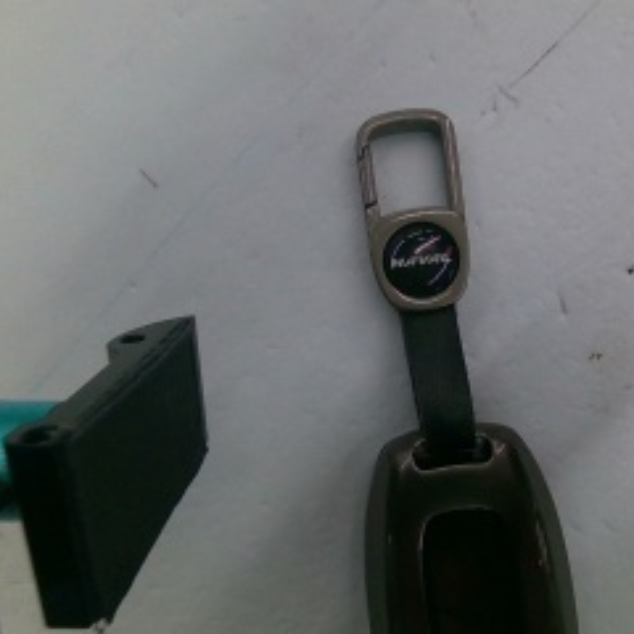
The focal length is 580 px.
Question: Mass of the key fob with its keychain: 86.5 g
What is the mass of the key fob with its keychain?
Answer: The key fob with its keychain has a mass of 86.5 g.

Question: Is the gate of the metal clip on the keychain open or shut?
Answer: Shut

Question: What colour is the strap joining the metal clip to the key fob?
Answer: The strap is black.

Question: Compute the real length of the metal clip at (x=413, y=159). Answer in meters.
Answer: That's around 0.042 m.

Question: Tell me the width of the metal clip at (x=413, y=159) in the real world. Answer in meters.
Answer: roughly 0.021 m

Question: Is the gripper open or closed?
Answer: Only one black finger of the gripper is clearly in view, so it can't be told whether it is open or closed.

